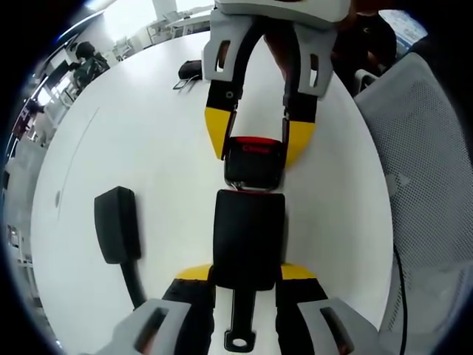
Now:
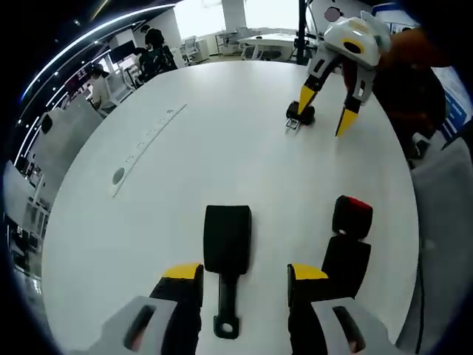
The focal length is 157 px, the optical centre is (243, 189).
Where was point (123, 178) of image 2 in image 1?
[60, 199]
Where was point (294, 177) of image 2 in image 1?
[181, 134]
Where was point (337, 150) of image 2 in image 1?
hidden
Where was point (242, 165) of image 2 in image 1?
[133, 141]
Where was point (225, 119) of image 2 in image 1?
[125, 104]
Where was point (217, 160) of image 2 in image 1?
[114, 146]
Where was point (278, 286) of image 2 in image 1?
[179, 268]
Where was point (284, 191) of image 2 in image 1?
[169, 152]
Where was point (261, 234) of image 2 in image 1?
[149, 209]
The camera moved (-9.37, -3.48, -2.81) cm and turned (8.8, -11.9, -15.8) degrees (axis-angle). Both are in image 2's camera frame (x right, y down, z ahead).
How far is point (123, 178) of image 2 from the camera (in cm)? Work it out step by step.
In image 1: (60, 199)
Lens distortion: too large to triangulate
Estimated depth ≈ 26.2 cm
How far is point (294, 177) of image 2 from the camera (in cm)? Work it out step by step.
In image 1: (181, 134)
Lens distortion: too large to triangulate
Estimated depth ≈ 21.5 cm
